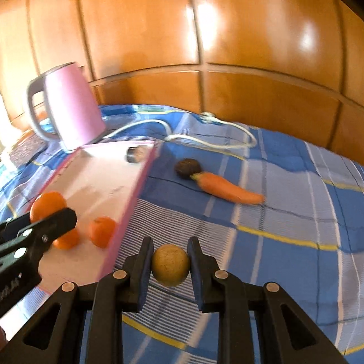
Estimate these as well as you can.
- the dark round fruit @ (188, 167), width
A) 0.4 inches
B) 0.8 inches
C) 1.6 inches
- C
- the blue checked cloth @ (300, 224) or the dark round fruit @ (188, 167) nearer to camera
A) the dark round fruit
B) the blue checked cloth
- B
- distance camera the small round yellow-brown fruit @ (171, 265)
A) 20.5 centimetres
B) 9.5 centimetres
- B
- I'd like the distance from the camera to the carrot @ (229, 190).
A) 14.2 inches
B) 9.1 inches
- B
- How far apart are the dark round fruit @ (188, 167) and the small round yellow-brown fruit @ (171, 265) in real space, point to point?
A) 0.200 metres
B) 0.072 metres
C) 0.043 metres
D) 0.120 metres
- A
